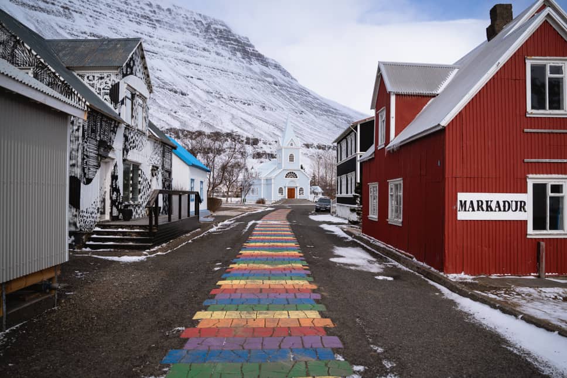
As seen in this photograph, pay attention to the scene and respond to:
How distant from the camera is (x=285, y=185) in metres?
69.5

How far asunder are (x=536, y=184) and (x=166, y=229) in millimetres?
11235

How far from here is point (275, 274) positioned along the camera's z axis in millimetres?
8633

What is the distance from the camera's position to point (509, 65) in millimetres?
9078

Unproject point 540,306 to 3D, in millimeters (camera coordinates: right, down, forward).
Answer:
(4340, 1990, 6297)

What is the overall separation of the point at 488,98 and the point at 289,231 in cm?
1151

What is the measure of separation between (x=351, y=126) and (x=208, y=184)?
1451 cm

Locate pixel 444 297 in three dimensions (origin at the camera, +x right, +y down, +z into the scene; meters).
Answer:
(3.06, 2.07, 7.11)

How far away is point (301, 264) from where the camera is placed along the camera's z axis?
9.98 meters

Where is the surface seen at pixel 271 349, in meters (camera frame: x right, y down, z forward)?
(-0.15, 1.95, 4.53)

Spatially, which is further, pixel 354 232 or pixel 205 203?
pixel 205 203

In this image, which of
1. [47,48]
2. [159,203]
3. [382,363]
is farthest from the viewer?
[159,203]

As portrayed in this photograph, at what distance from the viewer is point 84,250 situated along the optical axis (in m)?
11.5

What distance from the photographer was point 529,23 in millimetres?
9133

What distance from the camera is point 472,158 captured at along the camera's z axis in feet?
29.2

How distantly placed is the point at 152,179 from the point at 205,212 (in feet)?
39.5

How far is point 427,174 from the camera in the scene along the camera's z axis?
980 centimetres

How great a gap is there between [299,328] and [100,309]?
3.33 metres

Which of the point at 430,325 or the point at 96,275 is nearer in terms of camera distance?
the point at 430,325

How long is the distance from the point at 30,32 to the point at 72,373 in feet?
49.1

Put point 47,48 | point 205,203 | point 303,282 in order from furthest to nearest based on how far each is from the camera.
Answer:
point 205,203
point 47,48
point 303,282

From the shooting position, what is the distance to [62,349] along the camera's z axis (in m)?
4.53
